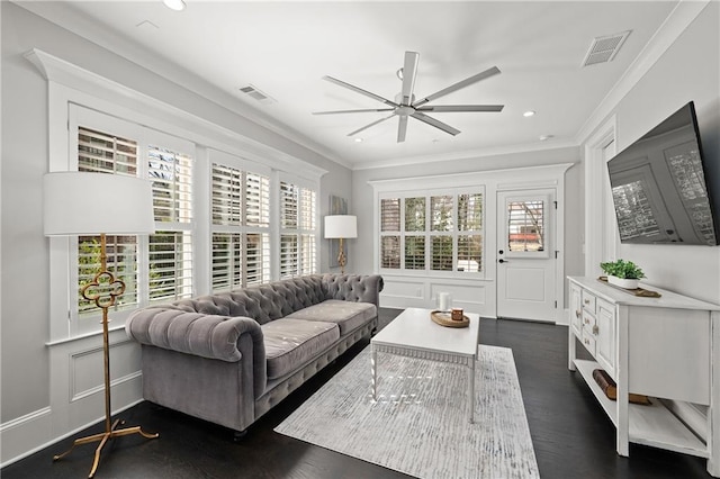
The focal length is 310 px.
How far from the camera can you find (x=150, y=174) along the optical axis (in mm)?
2543

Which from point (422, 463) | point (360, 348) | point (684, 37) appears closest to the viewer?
point (422, 463)

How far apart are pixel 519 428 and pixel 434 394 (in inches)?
25.7

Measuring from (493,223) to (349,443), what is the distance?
4083 mm

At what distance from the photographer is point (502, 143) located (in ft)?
15.8

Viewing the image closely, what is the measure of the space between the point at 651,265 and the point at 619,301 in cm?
106

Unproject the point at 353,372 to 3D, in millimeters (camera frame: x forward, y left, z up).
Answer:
(2947, 58, -1248)

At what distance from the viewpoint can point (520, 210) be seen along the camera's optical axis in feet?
16.0

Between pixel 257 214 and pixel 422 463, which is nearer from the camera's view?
pixel 422 463

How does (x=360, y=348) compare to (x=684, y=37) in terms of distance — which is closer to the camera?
(x=684, y=37)

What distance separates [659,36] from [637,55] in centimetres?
27

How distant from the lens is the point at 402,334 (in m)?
2.61

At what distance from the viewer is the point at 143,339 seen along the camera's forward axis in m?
2.16

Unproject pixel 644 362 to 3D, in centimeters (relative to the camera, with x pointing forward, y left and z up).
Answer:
(178, -160, -70)

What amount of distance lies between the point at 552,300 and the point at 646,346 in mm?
3229

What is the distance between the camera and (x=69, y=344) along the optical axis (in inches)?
80.6

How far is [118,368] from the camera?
231 centimetres

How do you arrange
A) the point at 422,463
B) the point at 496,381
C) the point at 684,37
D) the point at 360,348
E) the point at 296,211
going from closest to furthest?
the point at 422,463, the point at 684,37, the point at 496,381, the point at 360,348, the point at 296,211

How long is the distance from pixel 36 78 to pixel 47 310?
143cm

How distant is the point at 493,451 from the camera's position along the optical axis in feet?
6.08

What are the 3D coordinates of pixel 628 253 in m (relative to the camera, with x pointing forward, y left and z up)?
(2.91, -2.48, -0.13)

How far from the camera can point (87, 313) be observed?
7.09ft
